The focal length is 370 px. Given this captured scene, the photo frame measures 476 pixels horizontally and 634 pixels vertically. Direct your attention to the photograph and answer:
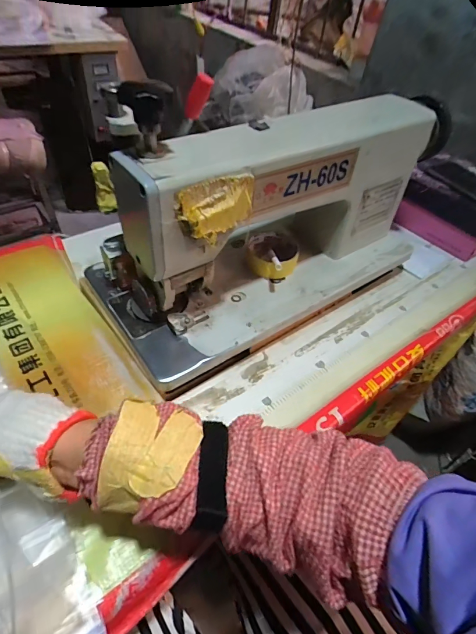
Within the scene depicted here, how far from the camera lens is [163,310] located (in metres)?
0.465

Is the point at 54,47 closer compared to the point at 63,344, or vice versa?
the point at 63,344

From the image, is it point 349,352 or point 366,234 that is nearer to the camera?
point 349,352

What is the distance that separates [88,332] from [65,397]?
0.096 m

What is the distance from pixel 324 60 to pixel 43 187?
125.1cm

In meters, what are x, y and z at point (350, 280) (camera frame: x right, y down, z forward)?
(0.174, -0.057, 0.572)

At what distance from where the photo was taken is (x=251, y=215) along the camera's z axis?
416 mm

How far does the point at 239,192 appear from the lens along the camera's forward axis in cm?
37.9

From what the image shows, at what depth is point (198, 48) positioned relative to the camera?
1.854m

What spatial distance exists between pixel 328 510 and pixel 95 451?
0.539 ft

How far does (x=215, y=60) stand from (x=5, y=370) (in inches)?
75.29

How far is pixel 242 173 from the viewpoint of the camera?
1.217 feet

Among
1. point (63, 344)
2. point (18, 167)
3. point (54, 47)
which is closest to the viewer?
point (63, 344)

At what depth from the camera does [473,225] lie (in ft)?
2.271

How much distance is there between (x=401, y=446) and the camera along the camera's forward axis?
50.44 inches

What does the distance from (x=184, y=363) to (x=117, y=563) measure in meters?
0.205

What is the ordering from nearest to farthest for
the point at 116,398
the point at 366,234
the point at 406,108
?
the point at 116,398 → the point at 406,108 → the point at 366,234

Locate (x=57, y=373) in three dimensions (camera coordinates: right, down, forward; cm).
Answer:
(-21.2, 6.7, 43.5)

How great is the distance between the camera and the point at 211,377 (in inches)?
19.40

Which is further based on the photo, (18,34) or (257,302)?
(18,34)

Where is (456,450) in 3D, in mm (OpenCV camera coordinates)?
(785, 480, 1328)

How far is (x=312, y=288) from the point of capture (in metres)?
0.551

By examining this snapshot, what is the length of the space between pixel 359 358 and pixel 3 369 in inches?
18.00
